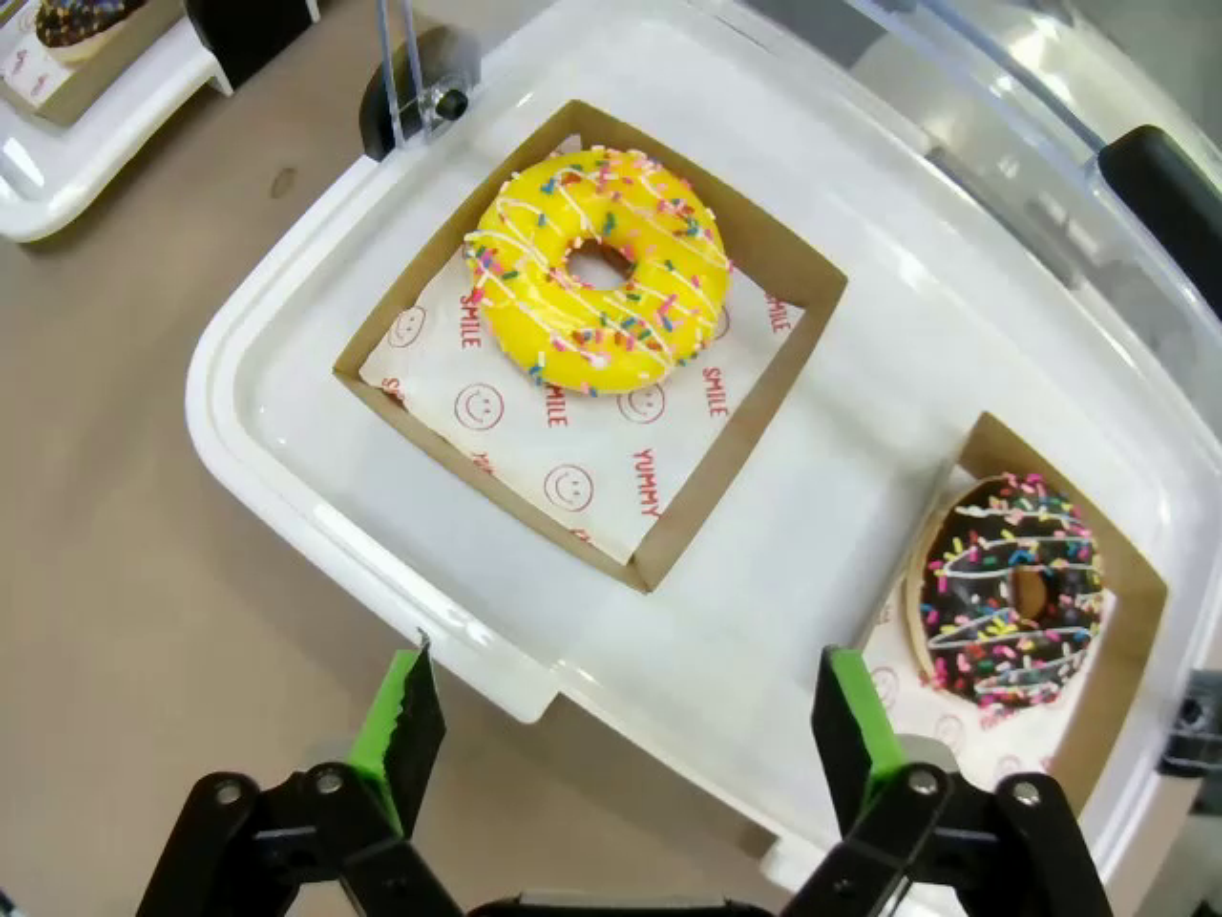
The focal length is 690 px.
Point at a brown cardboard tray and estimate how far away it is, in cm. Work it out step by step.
Pixel: (760, 247)
Edge pixels: (443, 225), (754, 444)
Size in pixels = sqrt((754 - 443)^2 + (444 - 225)^2) = 380 px
True size ≈ 13.4 cm
Depth = focal length * true size / size in pixels = 690 * 13.4 / 380 = 24.3 cm
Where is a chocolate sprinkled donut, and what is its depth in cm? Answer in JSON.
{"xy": [1003, 621], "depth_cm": 22.2}
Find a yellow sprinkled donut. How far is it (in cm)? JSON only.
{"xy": [596, 342], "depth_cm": 22.4}
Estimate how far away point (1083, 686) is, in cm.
26.4
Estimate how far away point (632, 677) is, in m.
0.238
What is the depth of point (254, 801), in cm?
8.9
